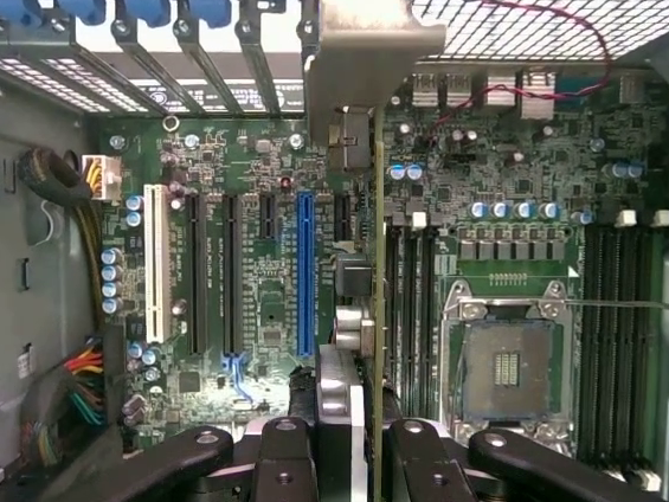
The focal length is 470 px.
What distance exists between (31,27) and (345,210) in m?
0.160

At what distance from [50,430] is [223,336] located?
94 mm

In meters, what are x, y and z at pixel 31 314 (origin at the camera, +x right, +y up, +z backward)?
(-0.138, -0.029, -0.206)

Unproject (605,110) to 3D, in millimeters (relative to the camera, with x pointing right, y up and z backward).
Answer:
(150, 78, -260)

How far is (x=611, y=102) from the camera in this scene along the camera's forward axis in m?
0.260

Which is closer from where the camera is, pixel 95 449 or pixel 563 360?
pixel 95 449

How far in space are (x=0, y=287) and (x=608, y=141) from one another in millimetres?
314

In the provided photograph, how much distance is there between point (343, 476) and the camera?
0.359 feet

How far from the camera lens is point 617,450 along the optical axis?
275 mm

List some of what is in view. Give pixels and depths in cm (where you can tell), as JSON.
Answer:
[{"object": "gpu", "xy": [379, 252]}, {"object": "board", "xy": [257, 169], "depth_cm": 25.9}]

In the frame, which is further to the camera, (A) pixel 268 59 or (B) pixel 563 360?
(B) pixel 563 360

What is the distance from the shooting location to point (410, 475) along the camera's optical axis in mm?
86

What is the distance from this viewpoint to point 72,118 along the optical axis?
0.778 ft

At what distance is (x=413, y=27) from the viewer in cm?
9.0

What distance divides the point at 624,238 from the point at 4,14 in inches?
11.81

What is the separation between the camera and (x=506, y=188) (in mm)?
267

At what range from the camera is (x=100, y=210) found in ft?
0.832

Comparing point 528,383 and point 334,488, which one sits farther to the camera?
point 528,383
